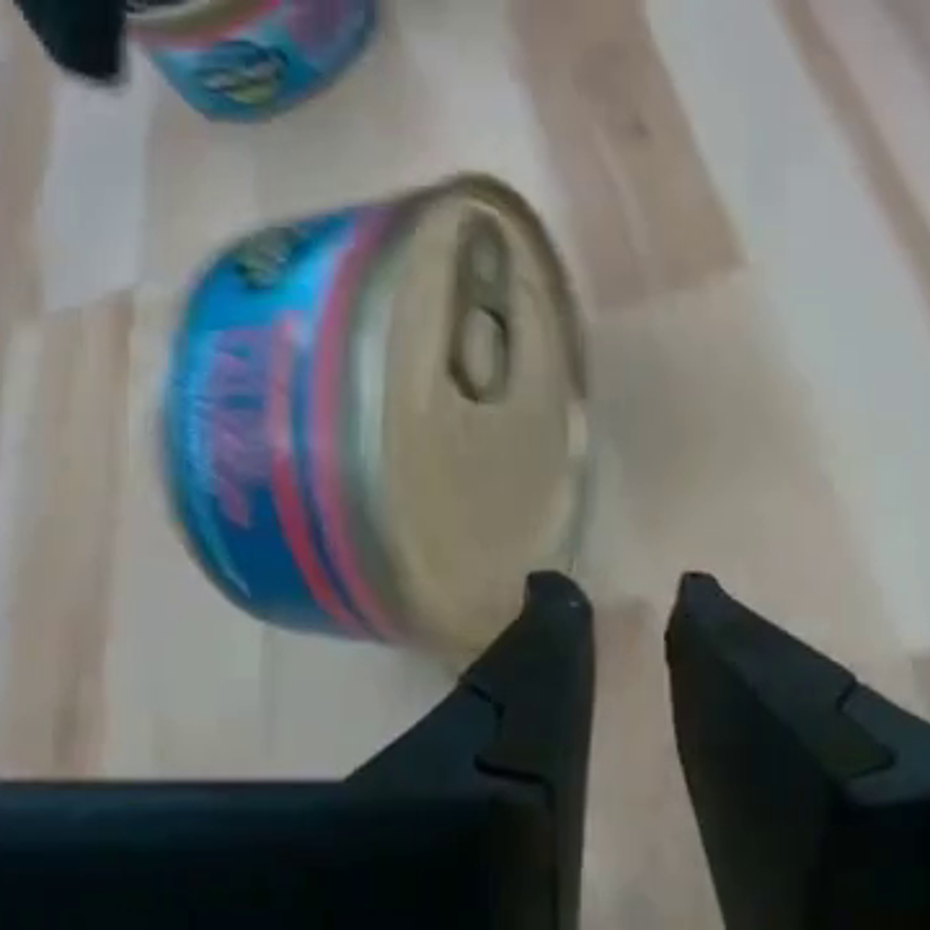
The gripper lines up with the blue-and-red labelled tin located at (249, 52) by moving to the left.
The sideways direction that takes the gripper away from the blue-labelled tuna tin located at (375, 424) is right.
Horizontal move in the image needed to bring the lid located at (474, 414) to the blue-and-red labelled tin located at (249, 52): left.
